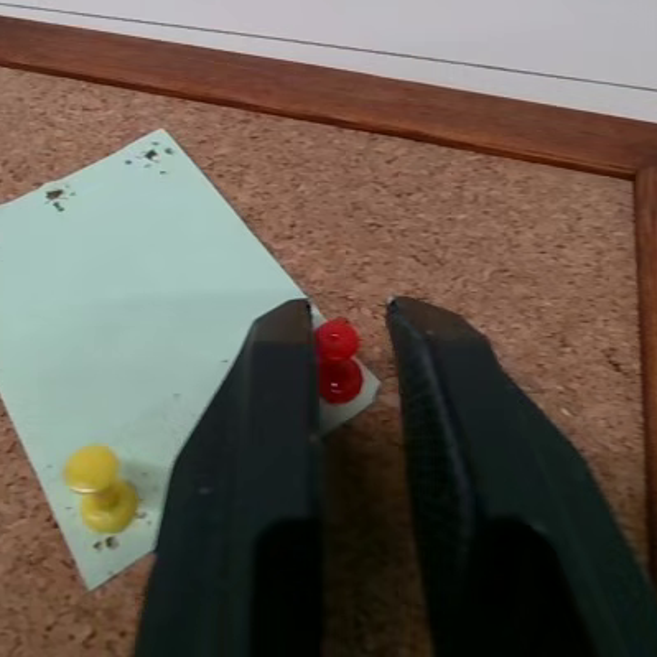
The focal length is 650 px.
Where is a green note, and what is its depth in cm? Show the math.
Location: (137, 336)
Opposite edges: (6, 411), (294, 283)
Size in the image = √((294 − 6)² + (411 − 283)²) = 315 px
True size ≈ 5.1 cm
Distance from the camera = focal length × true size ÷ size in the image = 650 × 5.1 ÷ 315 = 10.5 cm
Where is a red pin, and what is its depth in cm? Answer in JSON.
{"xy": [335, 353], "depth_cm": 9.3}
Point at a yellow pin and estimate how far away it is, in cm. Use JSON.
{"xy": [104, 486], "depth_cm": 8.2}
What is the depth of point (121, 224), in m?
0.124
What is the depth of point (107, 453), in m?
0.084
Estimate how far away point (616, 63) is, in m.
0.179
